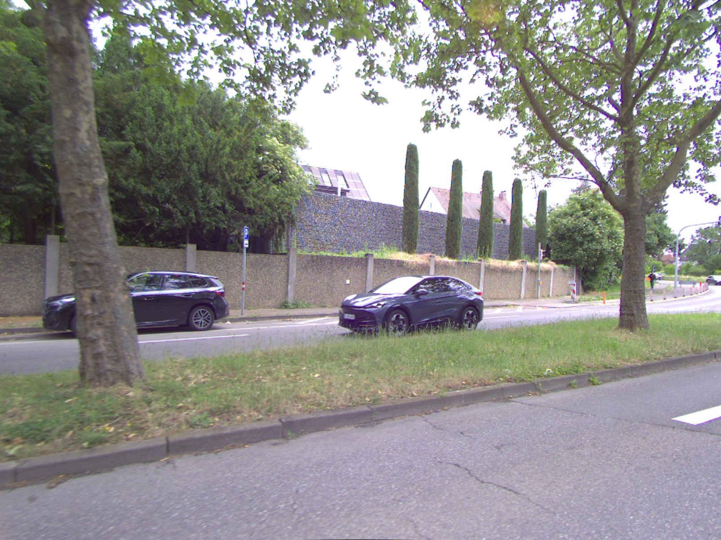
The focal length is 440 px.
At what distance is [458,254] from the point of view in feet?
95.9

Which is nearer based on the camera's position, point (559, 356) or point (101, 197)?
point (101, 197)

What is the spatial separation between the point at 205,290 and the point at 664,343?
11.1 m

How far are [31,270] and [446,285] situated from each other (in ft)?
39.9

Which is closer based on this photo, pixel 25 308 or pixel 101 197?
pixel 101 197

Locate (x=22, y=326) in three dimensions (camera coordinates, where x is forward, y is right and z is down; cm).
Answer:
(1152, -873, 141)

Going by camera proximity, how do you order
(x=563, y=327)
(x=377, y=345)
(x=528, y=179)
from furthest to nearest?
(x=528, y=179)
(x=563, y=327)
(x=377, y=345)

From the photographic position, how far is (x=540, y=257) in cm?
3046

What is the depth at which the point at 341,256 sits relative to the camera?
19570 mm

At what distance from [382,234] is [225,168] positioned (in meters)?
9.82

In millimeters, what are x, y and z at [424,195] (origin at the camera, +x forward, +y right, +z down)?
(62928, 9108, -10071)

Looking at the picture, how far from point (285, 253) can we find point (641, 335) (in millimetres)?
12628

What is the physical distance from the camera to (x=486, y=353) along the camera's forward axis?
692 cm

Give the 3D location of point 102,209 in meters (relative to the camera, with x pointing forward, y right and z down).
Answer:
(4.49, -2.60, -0.59)

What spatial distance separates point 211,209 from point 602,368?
1427cm

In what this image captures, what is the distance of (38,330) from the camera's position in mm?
11126

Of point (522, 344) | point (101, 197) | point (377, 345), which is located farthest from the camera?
point (522, 344)

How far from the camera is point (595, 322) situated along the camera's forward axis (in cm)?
1118

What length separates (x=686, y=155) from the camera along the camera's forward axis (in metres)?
14.5

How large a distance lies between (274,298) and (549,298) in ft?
59.8

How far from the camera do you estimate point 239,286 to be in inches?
661

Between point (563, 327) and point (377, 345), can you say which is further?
point (563, 327)

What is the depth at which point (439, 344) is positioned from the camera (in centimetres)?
816
